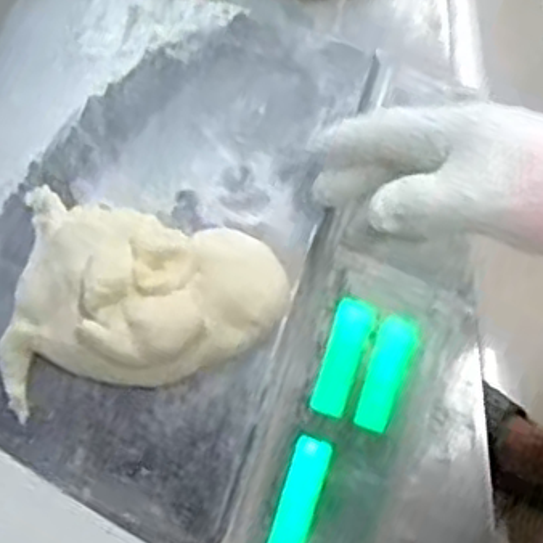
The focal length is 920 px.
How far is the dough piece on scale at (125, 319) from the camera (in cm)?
50.2
